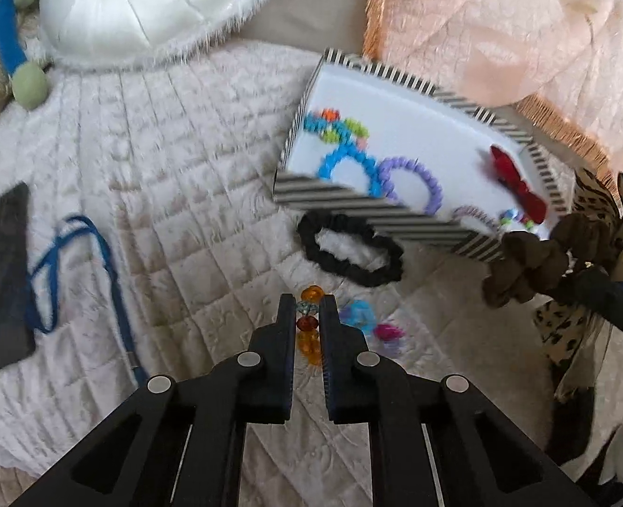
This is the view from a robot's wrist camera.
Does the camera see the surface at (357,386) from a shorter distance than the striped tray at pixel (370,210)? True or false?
True.

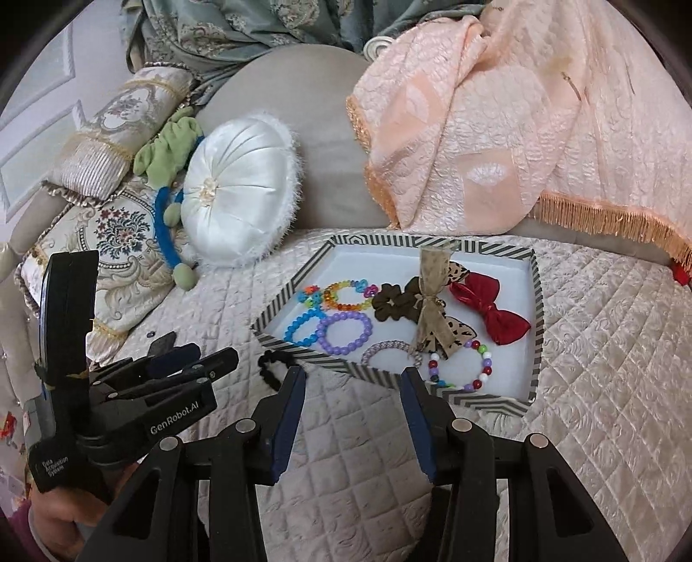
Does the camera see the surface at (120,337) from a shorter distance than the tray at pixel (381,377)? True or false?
False.

